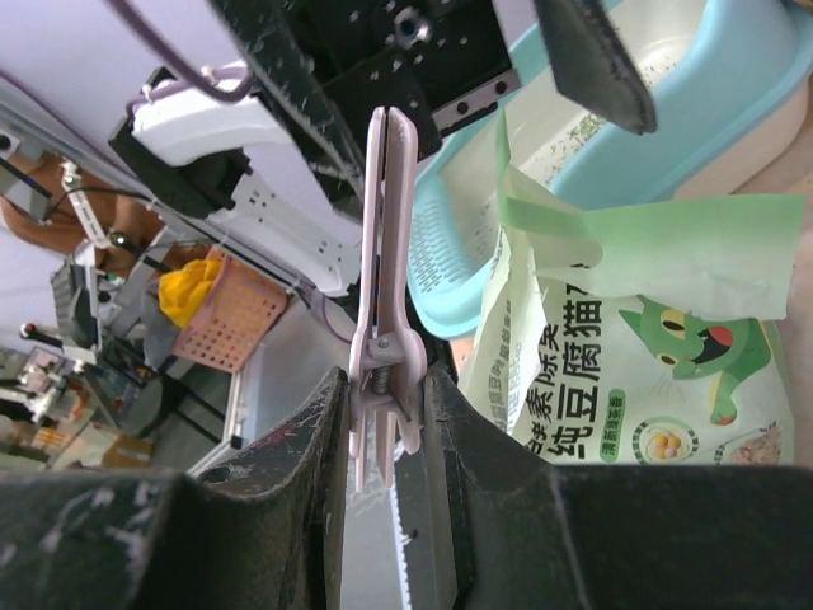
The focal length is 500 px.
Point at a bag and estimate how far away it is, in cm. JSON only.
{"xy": [628, 348], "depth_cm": 34.3}
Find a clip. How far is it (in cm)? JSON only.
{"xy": [388, 355], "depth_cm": 14.2}
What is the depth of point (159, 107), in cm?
41.7
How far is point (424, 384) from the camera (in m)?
0.14
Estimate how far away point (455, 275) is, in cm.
58.8
